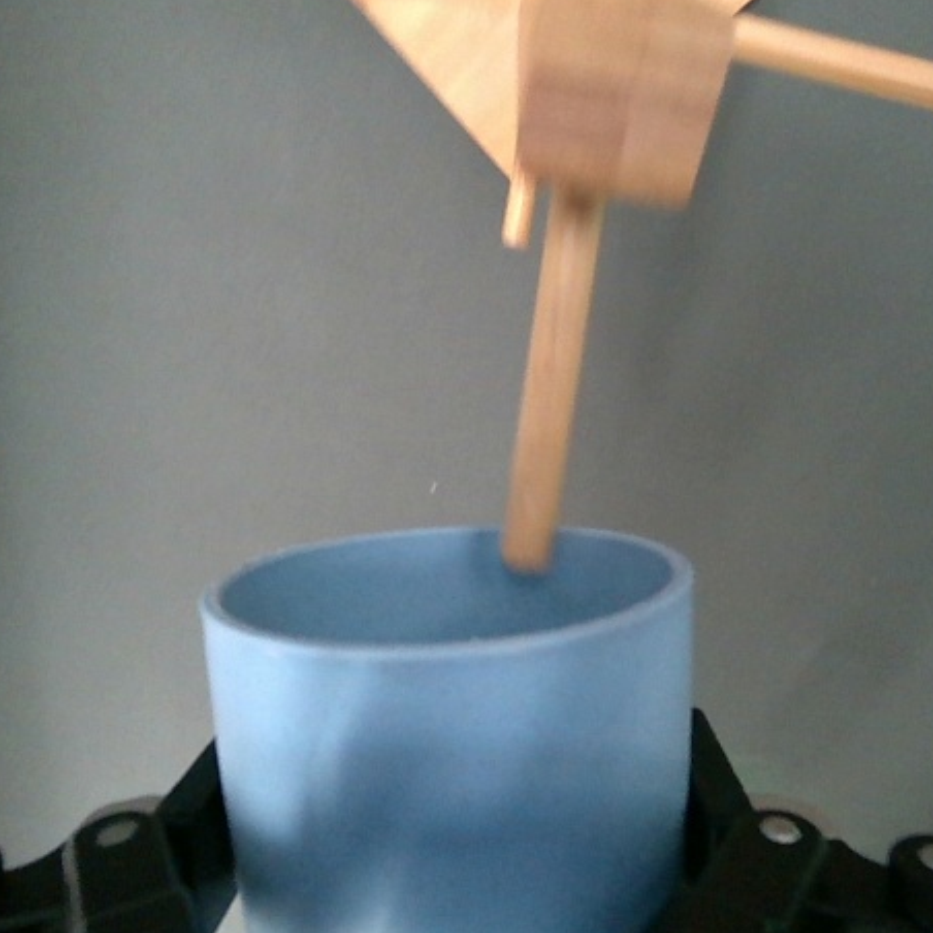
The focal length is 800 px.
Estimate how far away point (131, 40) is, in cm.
40.6
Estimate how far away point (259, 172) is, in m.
0.446
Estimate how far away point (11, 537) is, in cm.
61.3
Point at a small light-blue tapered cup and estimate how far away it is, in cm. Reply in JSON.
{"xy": [453, 735], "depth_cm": 9.3}
